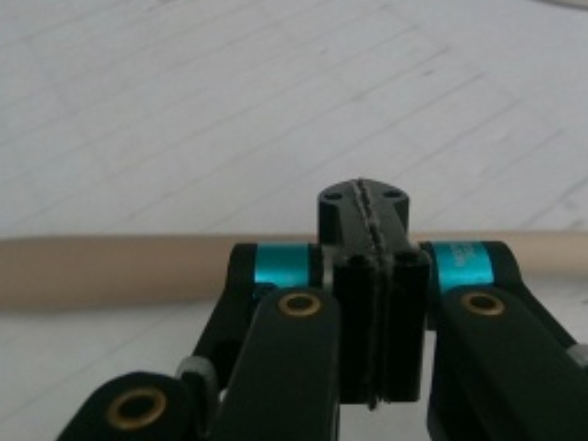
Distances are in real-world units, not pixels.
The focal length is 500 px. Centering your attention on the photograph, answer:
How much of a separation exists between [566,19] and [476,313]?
20.8 centimetres

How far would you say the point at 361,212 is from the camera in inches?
3.33

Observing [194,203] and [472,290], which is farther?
[194,203]

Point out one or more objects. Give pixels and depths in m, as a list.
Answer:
- spatula handle (109, 269): 0.145 m

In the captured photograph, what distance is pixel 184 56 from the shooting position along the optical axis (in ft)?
0.686

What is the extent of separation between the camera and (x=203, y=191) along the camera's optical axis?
169 millimetres

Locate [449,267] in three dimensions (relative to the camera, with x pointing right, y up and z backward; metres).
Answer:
(0.023, -0.007, -0.075)

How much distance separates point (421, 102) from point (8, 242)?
0.151m

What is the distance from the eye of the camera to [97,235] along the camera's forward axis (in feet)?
0.530

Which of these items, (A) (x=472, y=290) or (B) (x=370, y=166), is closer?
(A) (x=472, y=290)

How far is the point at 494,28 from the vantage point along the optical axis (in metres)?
0.213

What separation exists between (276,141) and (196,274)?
6.2cm

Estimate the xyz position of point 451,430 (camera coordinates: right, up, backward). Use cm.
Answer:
(2.1, -2.8, -6.6)

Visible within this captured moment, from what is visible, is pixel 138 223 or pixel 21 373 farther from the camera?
pixel 138 223

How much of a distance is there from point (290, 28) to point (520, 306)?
18.3 centimetres

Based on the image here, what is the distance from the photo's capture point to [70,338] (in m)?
0.143

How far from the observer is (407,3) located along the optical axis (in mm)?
226

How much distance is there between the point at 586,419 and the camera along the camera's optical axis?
0.156 feet
